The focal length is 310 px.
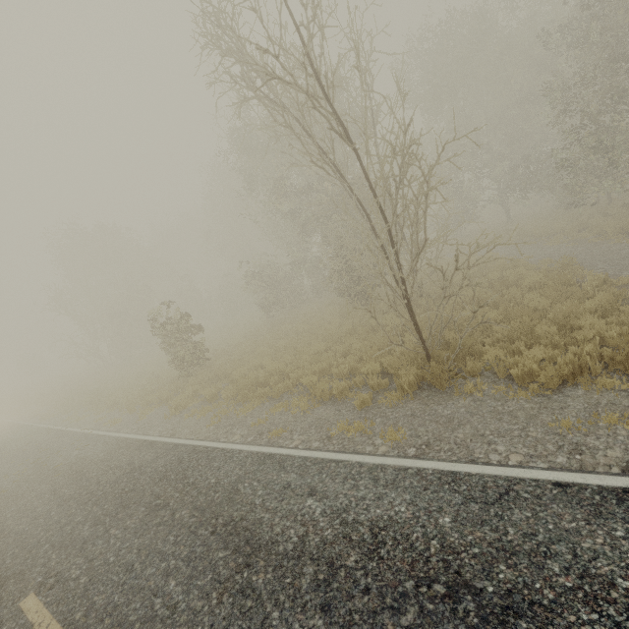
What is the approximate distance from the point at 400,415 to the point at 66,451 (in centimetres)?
1154

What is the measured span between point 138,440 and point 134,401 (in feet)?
18.2

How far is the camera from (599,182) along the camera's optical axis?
613 inches

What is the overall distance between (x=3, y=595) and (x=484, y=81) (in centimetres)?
3396

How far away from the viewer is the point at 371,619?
115 inches

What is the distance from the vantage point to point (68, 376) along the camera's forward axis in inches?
1340

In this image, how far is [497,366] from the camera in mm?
6797

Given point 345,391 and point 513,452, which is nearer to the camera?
point 513,452

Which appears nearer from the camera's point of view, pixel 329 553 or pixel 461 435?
pixel 329 553

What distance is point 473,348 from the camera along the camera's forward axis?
749 cm

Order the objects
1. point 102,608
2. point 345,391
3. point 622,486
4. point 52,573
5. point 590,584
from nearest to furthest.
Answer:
point 590,584 → point 622,486 → point 102,608 → point 52,573 → point 345,391

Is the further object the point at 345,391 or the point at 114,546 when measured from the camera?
the point at 345,391

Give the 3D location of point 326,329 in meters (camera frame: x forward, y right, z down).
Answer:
(13.20, 0.52, 0.64)

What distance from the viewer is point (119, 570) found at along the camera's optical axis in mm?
4609

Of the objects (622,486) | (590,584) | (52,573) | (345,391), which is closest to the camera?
(590,584)

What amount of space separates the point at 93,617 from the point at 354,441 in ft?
14.2

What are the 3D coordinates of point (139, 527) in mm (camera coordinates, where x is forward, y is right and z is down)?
(5418, -3022, 3666)

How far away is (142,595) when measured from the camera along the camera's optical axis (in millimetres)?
4055

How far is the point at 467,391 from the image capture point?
6.26 meters

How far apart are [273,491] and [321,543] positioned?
147cm

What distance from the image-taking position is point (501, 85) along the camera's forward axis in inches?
930
